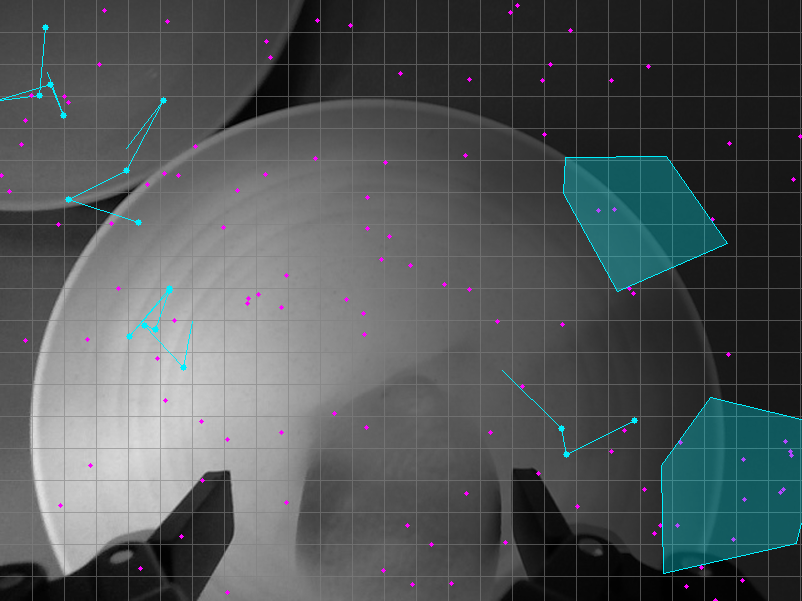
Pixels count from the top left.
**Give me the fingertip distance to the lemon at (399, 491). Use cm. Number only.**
4.3

